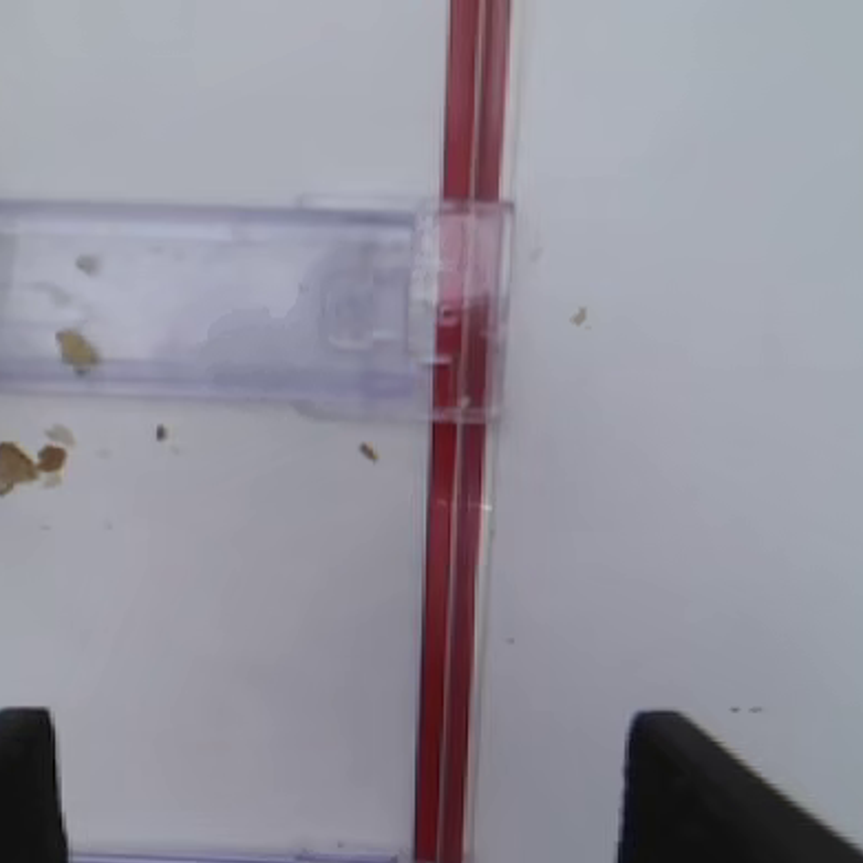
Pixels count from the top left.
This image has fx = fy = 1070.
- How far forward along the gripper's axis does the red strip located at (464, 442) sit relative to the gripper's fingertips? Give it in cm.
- 8.7cm
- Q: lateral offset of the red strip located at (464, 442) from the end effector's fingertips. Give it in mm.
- right: 23mm
